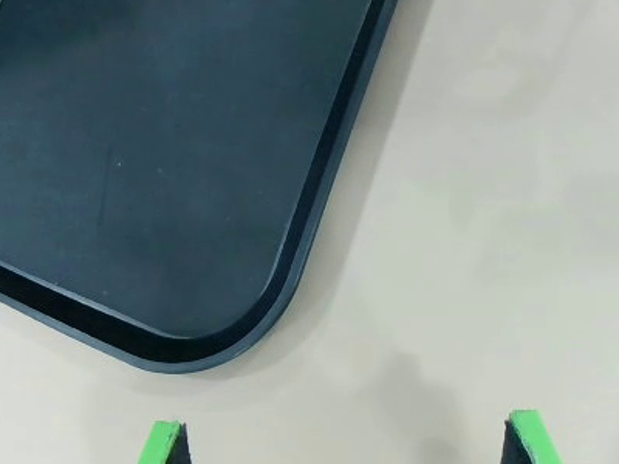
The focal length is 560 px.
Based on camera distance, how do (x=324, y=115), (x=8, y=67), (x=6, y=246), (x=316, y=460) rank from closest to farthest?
(x=316, y=460) → (x=324, y=115) → (x=6, y=246) → (x=8, y=67)

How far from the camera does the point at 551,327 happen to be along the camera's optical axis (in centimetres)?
21.1

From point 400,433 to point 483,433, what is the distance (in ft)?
0.114

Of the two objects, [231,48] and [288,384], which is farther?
[231,48]

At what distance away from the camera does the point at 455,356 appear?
0.218m

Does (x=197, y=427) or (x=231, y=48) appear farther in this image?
(x=231, y=48)

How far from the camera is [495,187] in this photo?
0.225 meters

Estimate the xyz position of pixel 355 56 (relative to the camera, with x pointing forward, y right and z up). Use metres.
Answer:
(0.244, 0.020, 0.080)

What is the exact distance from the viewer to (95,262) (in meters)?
0.256

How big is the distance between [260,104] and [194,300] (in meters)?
0.093

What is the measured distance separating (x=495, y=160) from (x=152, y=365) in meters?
0.170

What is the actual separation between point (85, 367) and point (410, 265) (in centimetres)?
16.2

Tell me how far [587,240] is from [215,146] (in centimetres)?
16.8

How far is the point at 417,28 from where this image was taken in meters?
0.244

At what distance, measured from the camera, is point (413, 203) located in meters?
0.232

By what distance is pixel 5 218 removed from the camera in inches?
10.79

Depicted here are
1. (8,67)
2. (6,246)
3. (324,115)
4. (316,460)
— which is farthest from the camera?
(8,67)

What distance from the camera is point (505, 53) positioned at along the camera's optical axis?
0.767ft

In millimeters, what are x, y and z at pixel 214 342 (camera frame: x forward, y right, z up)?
(231, -41, -46)

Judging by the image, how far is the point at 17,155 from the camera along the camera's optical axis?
10.99 inches

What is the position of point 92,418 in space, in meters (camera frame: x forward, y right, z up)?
(0.248, -0.107, -0.088)

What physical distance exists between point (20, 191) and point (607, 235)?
11.34 inches
